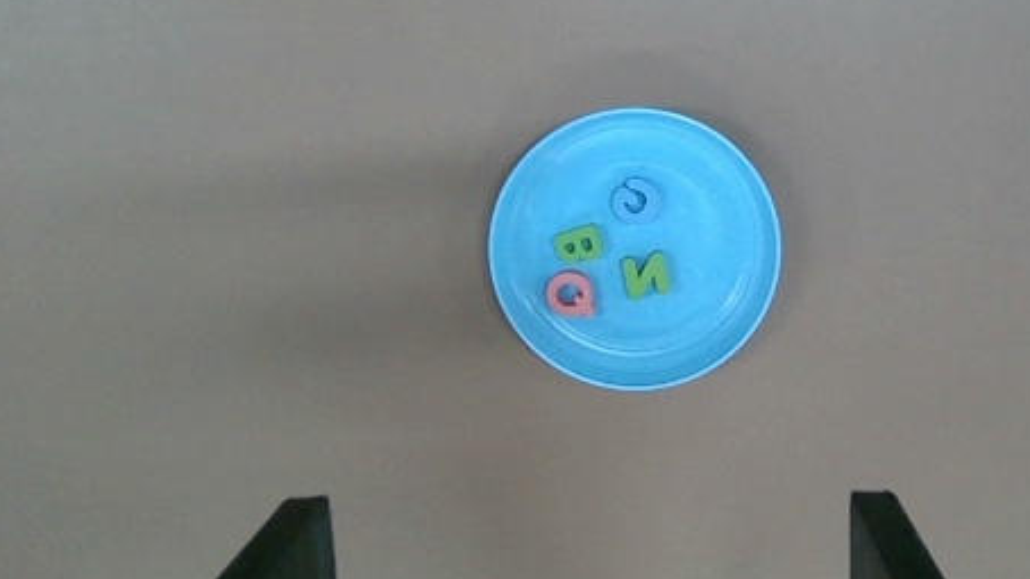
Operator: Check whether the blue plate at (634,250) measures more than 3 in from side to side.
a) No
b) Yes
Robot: b
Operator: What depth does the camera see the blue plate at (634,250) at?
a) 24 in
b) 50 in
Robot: a
